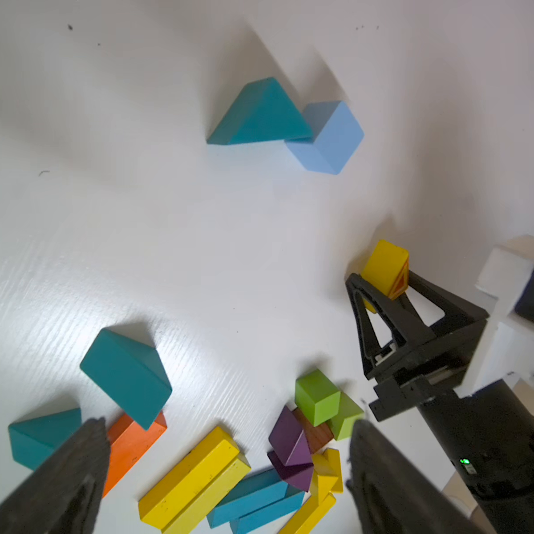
Measured from the camera, the patterned yellow wedge is 25.7 cm away.
The side-to-side move that centers the gripper on the patterned yellow wedge is 13.5 cm to the right.
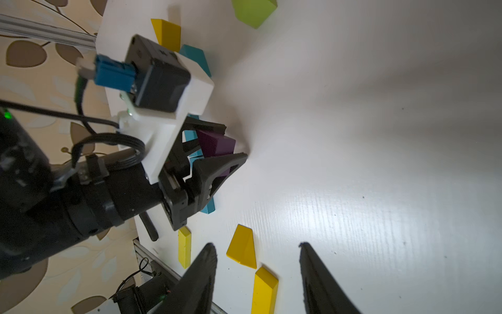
Measured from the camera, the green cube at (x=254, y=11) is 16.9 cm away.
